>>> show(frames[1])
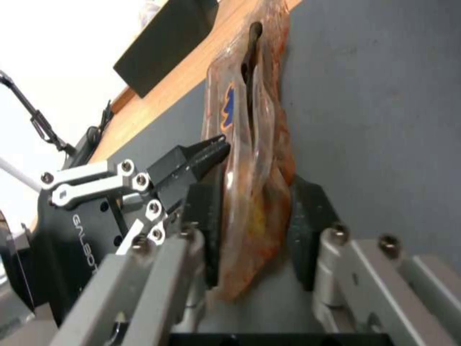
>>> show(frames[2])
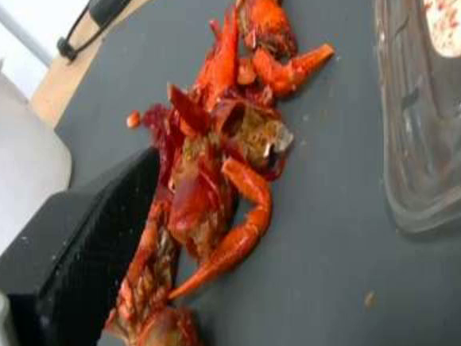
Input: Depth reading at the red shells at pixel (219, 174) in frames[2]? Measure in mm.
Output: 182
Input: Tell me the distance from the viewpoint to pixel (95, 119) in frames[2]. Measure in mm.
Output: 422
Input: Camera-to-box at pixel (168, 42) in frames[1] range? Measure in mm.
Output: 458
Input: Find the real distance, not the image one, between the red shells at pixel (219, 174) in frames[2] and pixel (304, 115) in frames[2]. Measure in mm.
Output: 47
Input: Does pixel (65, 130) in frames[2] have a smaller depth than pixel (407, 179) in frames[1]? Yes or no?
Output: No
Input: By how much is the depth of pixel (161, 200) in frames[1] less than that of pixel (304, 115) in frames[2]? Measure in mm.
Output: 28
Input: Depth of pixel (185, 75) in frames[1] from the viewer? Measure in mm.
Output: 417
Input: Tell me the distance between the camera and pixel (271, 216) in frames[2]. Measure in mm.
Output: 172
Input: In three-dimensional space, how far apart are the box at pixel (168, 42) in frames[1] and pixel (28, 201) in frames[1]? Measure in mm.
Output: 1026
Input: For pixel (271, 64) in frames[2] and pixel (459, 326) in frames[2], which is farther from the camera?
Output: pixel (271, 64) in frames[2]
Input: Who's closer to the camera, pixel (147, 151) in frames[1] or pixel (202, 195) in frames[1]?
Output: pixel (202, 195) in frames[1]
